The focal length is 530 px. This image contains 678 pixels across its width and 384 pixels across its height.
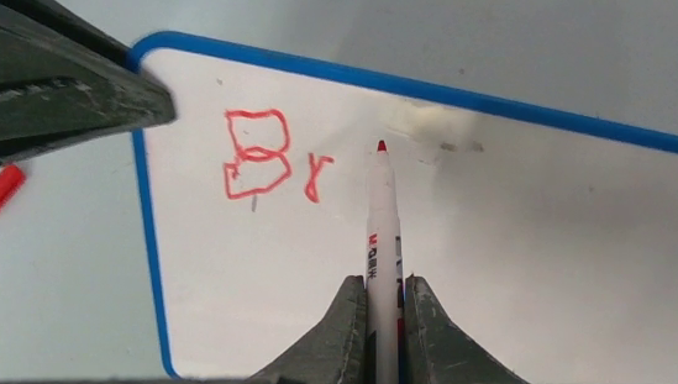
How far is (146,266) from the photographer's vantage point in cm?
36.2

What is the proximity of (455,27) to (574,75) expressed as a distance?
9.5 centimetres

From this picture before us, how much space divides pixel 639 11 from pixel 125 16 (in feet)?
1.278

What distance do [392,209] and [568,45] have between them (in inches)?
12.10

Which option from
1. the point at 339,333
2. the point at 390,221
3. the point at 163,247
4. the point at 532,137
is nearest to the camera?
the point at 339,333

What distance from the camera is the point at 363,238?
0.763 feet

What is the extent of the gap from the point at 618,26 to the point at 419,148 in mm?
277

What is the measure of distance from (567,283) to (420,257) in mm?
65

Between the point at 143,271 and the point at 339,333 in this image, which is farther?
the point at 143,271

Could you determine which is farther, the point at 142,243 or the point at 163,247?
the point at 142,243

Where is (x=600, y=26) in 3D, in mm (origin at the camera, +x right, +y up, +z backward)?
(197, 124, -388)

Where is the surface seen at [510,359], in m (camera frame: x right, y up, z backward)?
(0.085, -0.083, -0.250)

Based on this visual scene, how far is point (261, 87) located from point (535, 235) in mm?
124

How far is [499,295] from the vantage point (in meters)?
0.232

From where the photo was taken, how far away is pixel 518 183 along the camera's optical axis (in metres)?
0.201

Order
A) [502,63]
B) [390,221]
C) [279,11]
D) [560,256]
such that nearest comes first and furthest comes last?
[390,221], [560,256], [502,63], [279,11]

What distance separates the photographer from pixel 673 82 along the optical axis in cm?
36.7

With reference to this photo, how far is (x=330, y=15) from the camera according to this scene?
16.21 inches

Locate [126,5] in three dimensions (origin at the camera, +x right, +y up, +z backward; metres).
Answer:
(-0.160, 0.141, -0.430)

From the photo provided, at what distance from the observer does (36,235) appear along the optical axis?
375 mm

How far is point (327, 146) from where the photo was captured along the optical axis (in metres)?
0.212

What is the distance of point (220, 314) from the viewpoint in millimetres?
272

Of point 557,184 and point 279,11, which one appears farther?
point 279,11
